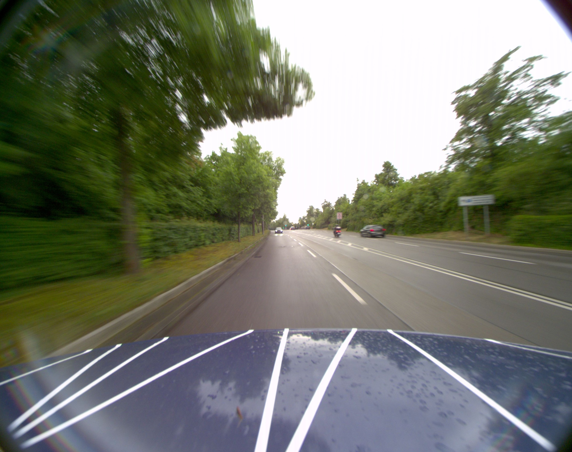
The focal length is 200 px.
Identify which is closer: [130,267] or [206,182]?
[130,267]

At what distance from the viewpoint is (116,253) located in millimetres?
4723

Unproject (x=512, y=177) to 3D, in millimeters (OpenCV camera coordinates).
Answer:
(12417, -2805, 11046)

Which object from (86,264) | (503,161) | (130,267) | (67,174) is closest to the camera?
(86,264)

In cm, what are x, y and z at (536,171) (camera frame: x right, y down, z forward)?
(1293, -295, 1041)

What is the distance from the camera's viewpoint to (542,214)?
34.2 ft

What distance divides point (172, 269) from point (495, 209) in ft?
62.7

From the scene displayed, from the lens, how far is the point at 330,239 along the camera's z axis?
22855 millimetres

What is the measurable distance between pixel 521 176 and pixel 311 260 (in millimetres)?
12487

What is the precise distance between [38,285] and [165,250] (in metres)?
3.29

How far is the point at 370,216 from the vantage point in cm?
3182

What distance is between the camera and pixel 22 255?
3.18 m

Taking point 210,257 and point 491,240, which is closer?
point 210,257

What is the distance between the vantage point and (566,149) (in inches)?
420

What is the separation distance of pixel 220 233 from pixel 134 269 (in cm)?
790

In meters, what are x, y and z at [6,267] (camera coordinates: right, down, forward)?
(-4.00, 0.56, 2.86)

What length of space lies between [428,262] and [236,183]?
1280 centimetres

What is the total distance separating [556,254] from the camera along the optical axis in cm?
860

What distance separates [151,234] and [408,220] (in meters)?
22.2

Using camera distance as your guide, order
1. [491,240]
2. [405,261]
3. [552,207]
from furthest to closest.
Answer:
[491,240], [552,207], [405,261]

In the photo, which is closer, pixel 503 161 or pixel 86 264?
pixel 86 264

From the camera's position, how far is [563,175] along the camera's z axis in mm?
10103

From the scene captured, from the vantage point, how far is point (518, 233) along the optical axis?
1053 centimetres
